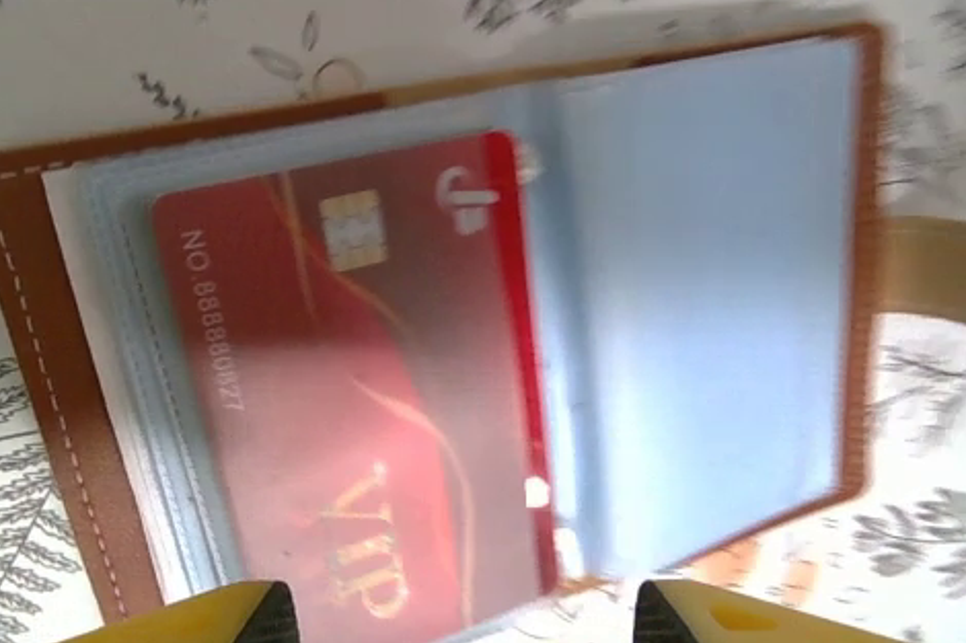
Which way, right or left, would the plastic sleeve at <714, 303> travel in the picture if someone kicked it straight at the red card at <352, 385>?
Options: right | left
left

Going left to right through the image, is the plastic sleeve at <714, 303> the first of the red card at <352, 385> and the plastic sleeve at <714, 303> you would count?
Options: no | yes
no

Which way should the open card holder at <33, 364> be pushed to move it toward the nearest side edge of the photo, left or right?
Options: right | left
left

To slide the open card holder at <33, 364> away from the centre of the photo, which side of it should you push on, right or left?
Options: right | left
right

